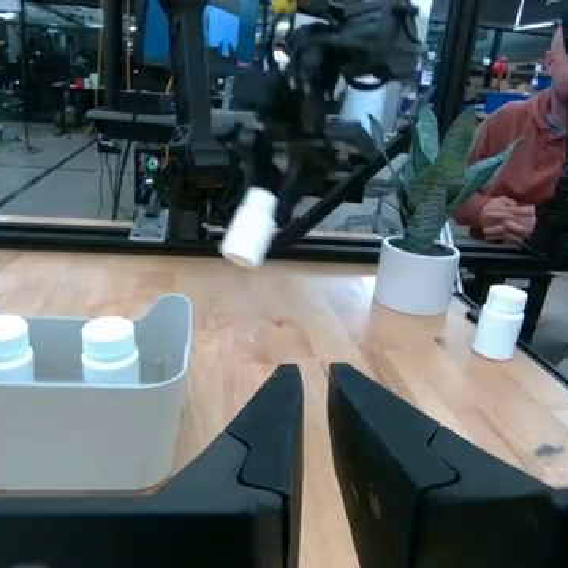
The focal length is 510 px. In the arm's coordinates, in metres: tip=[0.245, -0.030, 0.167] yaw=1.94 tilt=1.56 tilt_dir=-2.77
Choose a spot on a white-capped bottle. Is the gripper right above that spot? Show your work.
White-capped bottle: pixel (0, 340)
Going straight down, the gripper lands: below the image
Offset right in the image ≈ -0.179 m
Offset up in the image ≈ 0.214 m
Image right, in the arm's axes = (cos(yaw), sin(yaw)) = (cos(1.94), sin(1.94)) = (-0.361, 0.933)
Image up, in the arm's axes = (-sin(yaw), cos(yaw)) = (-0.933, -0.361)
Move = offset right × image right + offset up × image up = -0.179 × (-0.361, 0.933) + 0.214 × (-0.933, -0.361) = (-0.135, -0.244) m
New position = tip + move = (0.245, -0.030) + (-0.135, -0.244) = (0.110, -0.274) m
Distance to move = √((-0.135)² + (-0.244)²) = 0.279 m
Lined up (within 0.02 m)? 0.279 ≥ 0.02, so no
